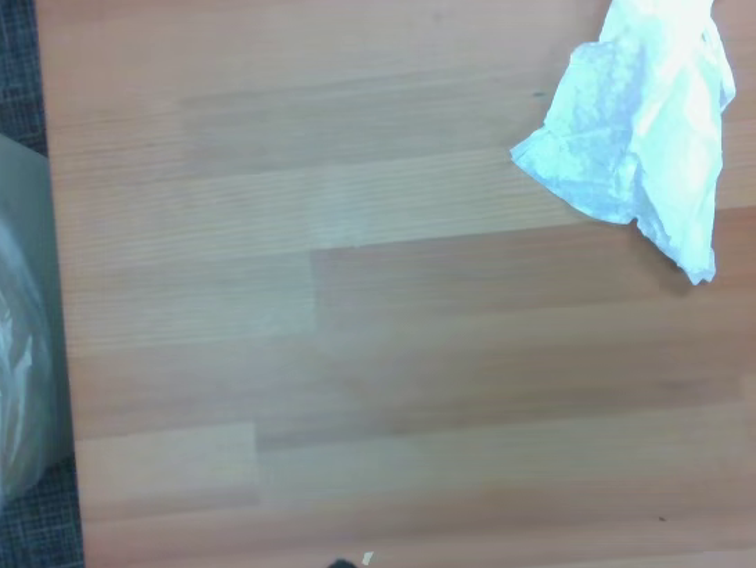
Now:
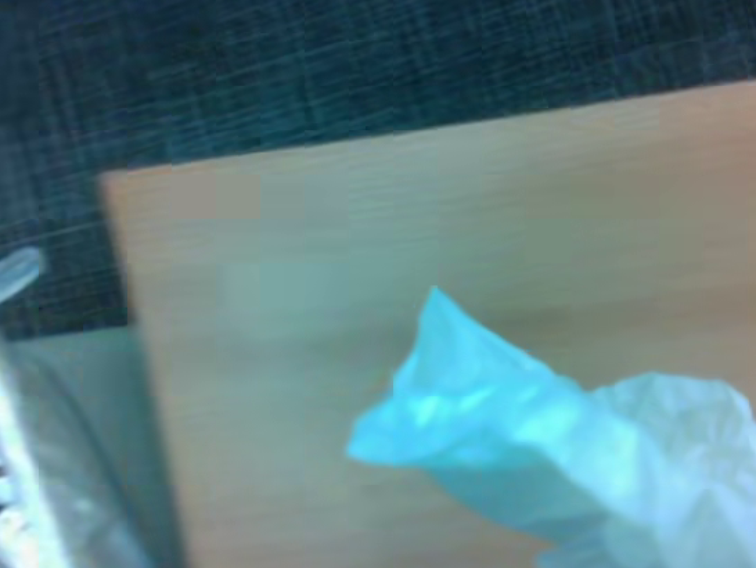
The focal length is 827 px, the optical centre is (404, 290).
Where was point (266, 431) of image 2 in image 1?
[159, 52]
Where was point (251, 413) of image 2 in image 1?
[149, 39]
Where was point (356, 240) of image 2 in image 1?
out of view
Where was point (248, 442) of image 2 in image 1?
[146, 59]
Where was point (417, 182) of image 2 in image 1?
out of view
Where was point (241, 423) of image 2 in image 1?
[142, 45]
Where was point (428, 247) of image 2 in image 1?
out of view
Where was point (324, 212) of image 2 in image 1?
out of view
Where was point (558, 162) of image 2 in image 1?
out of view
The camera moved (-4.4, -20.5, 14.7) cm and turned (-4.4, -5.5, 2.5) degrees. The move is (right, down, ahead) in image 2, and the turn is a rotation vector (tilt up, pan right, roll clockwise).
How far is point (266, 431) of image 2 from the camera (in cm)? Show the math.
Same point in image 1: (159, 52)
Lens distortion: small
With the camera's turn undone = (159, 52) rotated by (4.4, 5.5, -2.5) degrees = (227, -2)
Shift in y = -2 - 431 = -433 px
Pixels from centre = -2 - 290 = -292 px
Depth = (focal length * move down - pixels from centre * move ahead) / shift = (827 * (-20.5) - (-292) * 14.7) / (-433) = (-16953.5 - (-4292.4)) / (-433) = -12661.1 / (-433) = 29.2 cm
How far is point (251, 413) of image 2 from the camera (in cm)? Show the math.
Same point in image 1: (149, 39)
Lens distortion: small
With the camera's turn undone = (149, 39) rotated by (4.4, 5.5, -2.5) degrees = (216, -15)
Shift in y = -15 - 413 = -428 px
Pixels from centre = -15 - 290 = -305 px
Depth = (focal length * move down - pixels from centre * move ahead) / shift = (827 * (-20.5) - (-305) * 14.7) / (-428) = (-16953.5 - (-4483.5)) / (-428) = -12470 / (-428) = 29.1 cm
